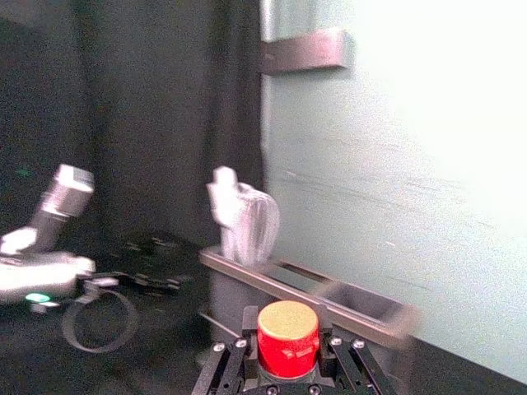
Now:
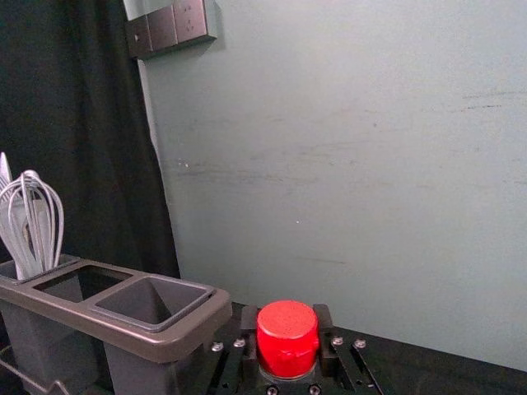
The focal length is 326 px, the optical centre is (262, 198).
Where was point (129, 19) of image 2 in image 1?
[264, 39]
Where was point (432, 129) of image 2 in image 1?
out of view
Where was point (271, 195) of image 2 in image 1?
[369, 215]
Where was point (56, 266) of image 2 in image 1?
[264, 260]
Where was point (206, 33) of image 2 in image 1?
[337, 63]
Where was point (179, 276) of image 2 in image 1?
hidden
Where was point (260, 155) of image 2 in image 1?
[366, 178]
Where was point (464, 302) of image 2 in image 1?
out of view
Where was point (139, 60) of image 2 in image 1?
[265, 75]
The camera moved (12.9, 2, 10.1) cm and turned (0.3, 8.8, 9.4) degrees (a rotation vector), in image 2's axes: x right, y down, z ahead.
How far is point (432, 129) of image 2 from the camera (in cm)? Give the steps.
Match in image 1: out of view, so can't triangulate
Estimated depth ~ 56.9 cm
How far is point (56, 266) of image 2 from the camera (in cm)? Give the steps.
Match in image 1: (264, 260)
Lens distortion: small
With the camera's turn undone = (264, 260) rotated by (-0.3, -8.8, -9.4) degrees = (224, 265)
Parallax in x = 224 - 56 = 168 px
Pixels from centre = 224 - 262 = -38 px
Depth = (focal length * move right - pixels from centre * move ahead) / parallax = (326 * 12.9 - (-38) * 10.1) / 168 = (4205.4 - (-383.8)) / 168 = 4589.2 / 168 = 27.3 cm
